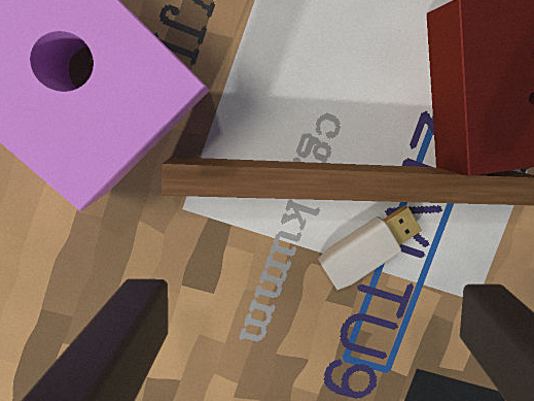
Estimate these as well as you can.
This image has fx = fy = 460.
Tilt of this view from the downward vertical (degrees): 12
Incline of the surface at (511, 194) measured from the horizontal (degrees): 0
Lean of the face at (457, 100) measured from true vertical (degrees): 0
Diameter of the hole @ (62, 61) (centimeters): 2
